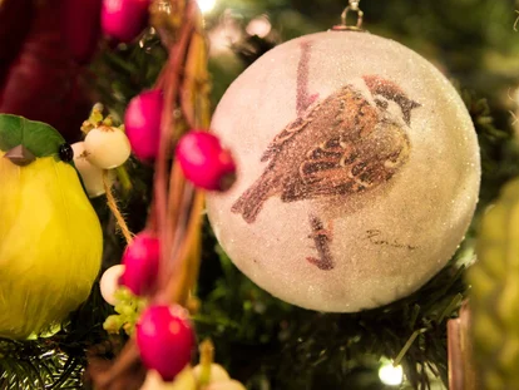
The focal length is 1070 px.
- For the white glitter ball ornament located at (344, 172) and the berry cluster located at (148, 146), which is farther from the camera?
- The white glitter ball ornament sits farther back.
- To grasp the white glitter ball ornament located at (344, 172), what opening width is needed?
- Somewhere near 8.1cm.
- Find the distance between the white glitter ball ornament located at (344, 172) and the berry cluster located at (148, 146).
- Approximately 7.4cm.
